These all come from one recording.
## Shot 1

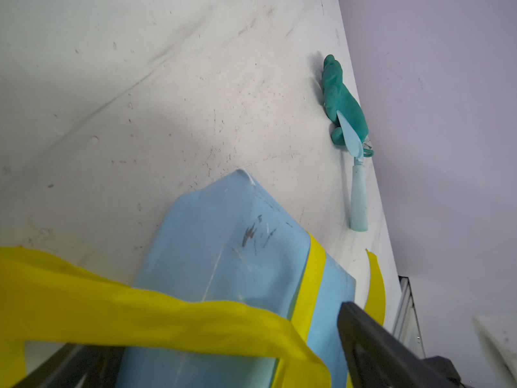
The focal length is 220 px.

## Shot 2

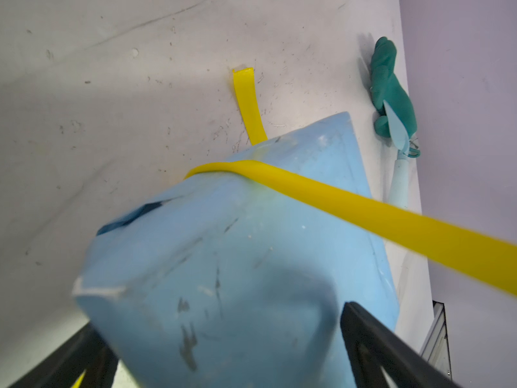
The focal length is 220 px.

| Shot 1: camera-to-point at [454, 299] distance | 0.589 meters |
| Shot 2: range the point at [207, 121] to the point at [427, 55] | 0.584 meters |
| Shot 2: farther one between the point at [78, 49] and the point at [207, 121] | the point at [207, 121] |
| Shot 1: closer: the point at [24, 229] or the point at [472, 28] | the point at [24, 229] |
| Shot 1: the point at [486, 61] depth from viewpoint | 0.444 meters |
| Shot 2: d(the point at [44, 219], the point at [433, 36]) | 0.697 meters |
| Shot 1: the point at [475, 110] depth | 0.470 meters |
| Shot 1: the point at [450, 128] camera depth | 0.498 meters |
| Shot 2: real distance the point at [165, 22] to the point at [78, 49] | 0.057 meters |
